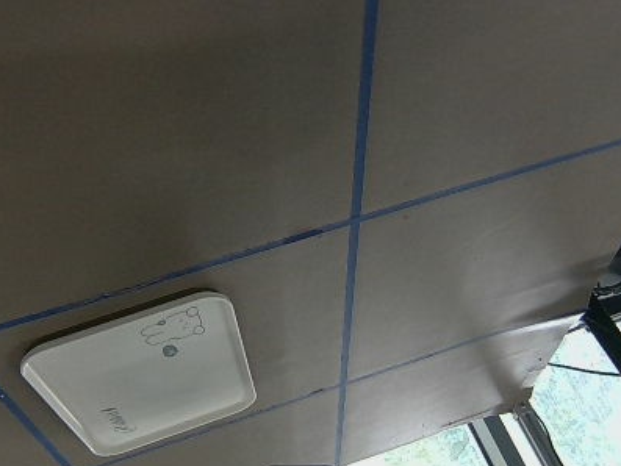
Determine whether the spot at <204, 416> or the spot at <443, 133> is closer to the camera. the spot at <443, 133>
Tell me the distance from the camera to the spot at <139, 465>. approx. 102.8 cm
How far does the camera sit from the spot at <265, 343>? approx. 86.8 cm
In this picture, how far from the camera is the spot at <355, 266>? approx. 79.8 cm
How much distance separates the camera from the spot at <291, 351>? approx. 90.7 cm
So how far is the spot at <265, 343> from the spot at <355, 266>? approx. 15.8 cm
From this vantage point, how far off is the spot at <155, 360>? approx. 80.1 cm
